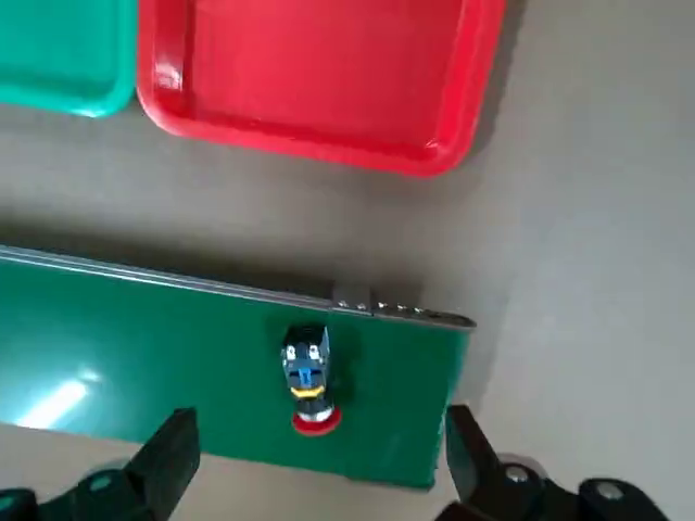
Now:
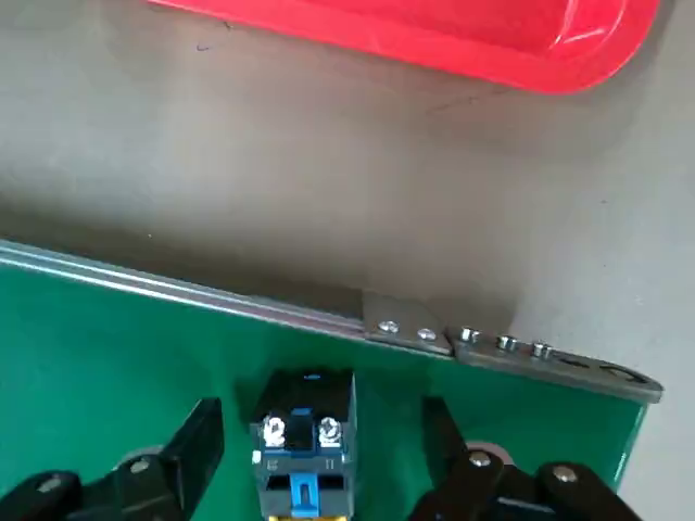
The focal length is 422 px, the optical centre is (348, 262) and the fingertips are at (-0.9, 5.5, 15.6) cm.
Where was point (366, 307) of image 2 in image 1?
[334, 291]
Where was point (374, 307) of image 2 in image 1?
[338, 292]
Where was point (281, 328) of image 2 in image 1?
[291, 307]
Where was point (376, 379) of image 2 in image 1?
[338, 329]
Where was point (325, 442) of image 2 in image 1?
[312, 355]
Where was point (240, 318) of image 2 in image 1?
[271, 303]
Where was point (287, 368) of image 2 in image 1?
[294, 325]
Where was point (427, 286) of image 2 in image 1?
[372, 275]
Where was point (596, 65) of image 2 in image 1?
[443, 166]
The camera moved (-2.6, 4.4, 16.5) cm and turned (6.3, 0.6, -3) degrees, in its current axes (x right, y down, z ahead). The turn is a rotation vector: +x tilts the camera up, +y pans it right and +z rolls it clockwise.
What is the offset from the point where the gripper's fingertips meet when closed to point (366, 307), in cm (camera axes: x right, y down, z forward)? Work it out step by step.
Match in image 1: (334, 291)
Lens distortion: small
With the camera's turn undone = (334, 291) rotated by (-6.3, -0.6, 3) degrees = (327, 337)
Disparity in x = 327 − 366 = -39 px
Pixels from centre = 327 − 348 = -21 px
Depth = (focal length × move right − pixels from centre × move ahead) / disparity = (422 × (-2.6) − (-21) × 16.5) / (-39) = (-1097.2 − (-346.5)) / (-39) = -750.7 / (-39) = 19.2 cm
Right of the camera = (x − centre x) × depth / focal length = (366 − 348) × 19.2 / 422 = 0.8 cm
Down from the camera = (y − centre y) × depth / focal length = (307 − 262) × 19.2 / 422 = 2.0 cm
Offset = (right, down, depth) − fingertips = (0.8, 2.0, 19.2) − (-0.9, 5.5, 15.6) = (1.7, -3.5, 3.6) cm
Between the fingers? no
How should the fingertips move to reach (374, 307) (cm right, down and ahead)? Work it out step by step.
Match in image 1: (338, 292)
Lens distortion: small
With the camera's turn undone = (338, 292) rotated by (-6.3, -0.6, 3) degrees = (331, 338)
Disparity in x = 331 − 374 = -43 px
Pixels from centre = 331 − 348 = -17 px
Depth = (focal length × move right − pixels from centre × move ahead) / disparity = (422 × (-2.6) − (-17) × 16.5) / (-43) = (-1097.2 − (-280.5)) / (-43) = -816.7 / (-43) = 19.0 cm
Right of the camera = (x − centre x) × depth / focal length = (374 − 348) × 19.0 / 422 = 1.2 cm
Down from the camera = (y − centre y) × depth / focal length = (307 − 262) × 19.0 / 422 = 2.0 cm
Offset = (right, down, depth) − fingertips = (1.2, 2.0, 19.0) − (-0.9, 5.5, 15.6) = (2.1, -3.5, 3.4) cm
Between the fingers? no
